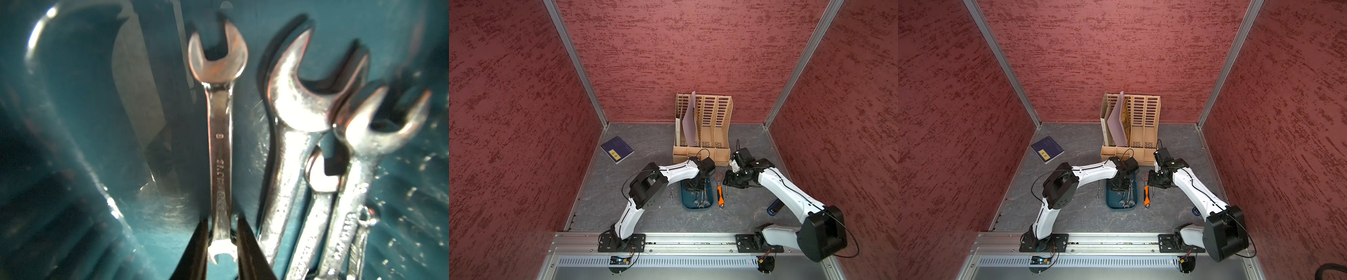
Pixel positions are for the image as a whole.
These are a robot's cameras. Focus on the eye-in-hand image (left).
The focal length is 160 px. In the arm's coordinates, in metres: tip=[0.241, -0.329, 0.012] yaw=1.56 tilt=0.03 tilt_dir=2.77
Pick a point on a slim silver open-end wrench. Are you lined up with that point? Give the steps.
Slim silver open-end wrench: pixel (219, 135)
Where the gripper would land: (223, 227)
Offset right in the picture ≈ -0.002 m
Offset up in the picture ≈ 0.059 m
Picture right, in the arm's axes = (cos(yaw), sin(yaw)) = (cos(1.56), sin(1.56)) = (0.011, 1.000)
Picture up, in the arm's axes = (-sin(yaw), cos(yaw)) = (-1.000, 0.011)
Move = offset right × picture right + offset up × picture up = -0.002 × (0.011, 1.000) + 0.059 × (-1.000, 0.011) = (-0.059, -0.001) m
Target = tip + move = (0.241, -0.329) + (-0.059, -0.001) = (0.182, -0.330) m
Length of the move = √((-0.059)² + (-0.001)²) = 0.059 m
Lined up (within 0.02 m)? 0.059 ≥ 0.02, so no
